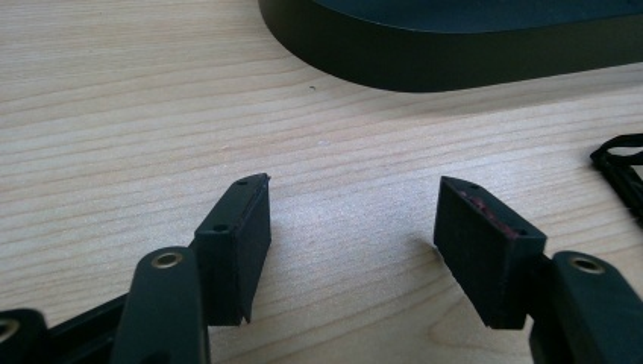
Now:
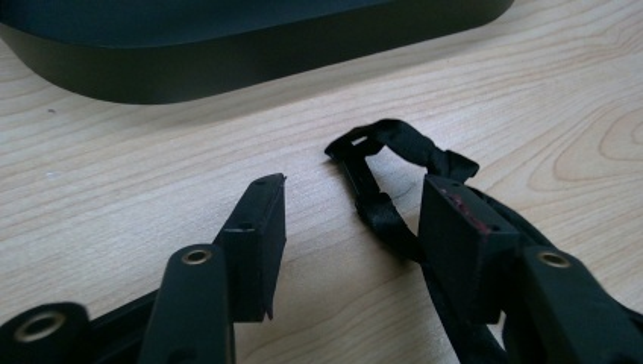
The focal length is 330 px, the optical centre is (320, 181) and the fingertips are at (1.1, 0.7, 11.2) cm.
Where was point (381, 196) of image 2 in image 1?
out of view
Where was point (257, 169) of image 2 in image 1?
[514, 163]
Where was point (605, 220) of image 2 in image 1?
out of view
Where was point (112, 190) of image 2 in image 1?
[381, 165]
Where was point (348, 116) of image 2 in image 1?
[595, 124]
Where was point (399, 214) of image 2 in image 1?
out of view
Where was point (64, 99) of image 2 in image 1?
[321, 78]
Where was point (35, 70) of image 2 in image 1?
[293, 50]
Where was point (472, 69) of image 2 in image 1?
out of view
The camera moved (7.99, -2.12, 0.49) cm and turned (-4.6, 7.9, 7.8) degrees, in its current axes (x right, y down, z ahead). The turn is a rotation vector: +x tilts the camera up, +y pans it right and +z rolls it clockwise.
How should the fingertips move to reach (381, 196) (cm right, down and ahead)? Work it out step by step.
In image 1: out of view, so can't triangulate
Depth by eye ≈ 12.2 cm
Right of the camera = (x - centre x) * depth / focal length = (381 - 320) * 12.2 / 330 = 2.3 cm
Down from the camera = (y - centre y) * depth / focal length = (196 - 181) * 12.2 / 330 = 0.6 cm
From the fingertips = (right, down, depth) - fingertips = (2.3, 0.6, 12.2) - (1.1, 0.7, 11.2) = (1.2, -0.1, 1.0) cm
Is that point where the fingertips would close? maybe
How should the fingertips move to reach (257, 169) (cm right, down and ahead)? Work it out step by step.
In image 1: (514, 163)
Lens distortion: small
With the camera's turn undone = (514, 163) rotated by (4.6, -7.9, -7.8) degrees = (453, 117)
Parallax in x = 453 - 257 = 196 px
Pixels from centre = 453 - 320 = 133 px
Depth = (focal length * move right - pixels from centre * move ahead) / parallax = (330 * 7.99 - 133 * 0.49) / 196 = (2636.7 - 65.17) / 196 = 2571.53 / 196 = 13.1 cm
Right of the camera = (x - centre x) * depth / focal length = (257 - 320) * 13.1 / 330 = -2.5 cm
Down from the camera = (y - centre y) * depth / focal length = (169 - 181) * 13.1 / 330 = -0.5 cm
From the fingertips = (right, down, depth) - fingertips = (-2.5, -0.5, 13.1) - (1.1, 0.7, 11.2) = (-3.6, -1.2, 1.9) cm
Is that point where the fingertips would close? no
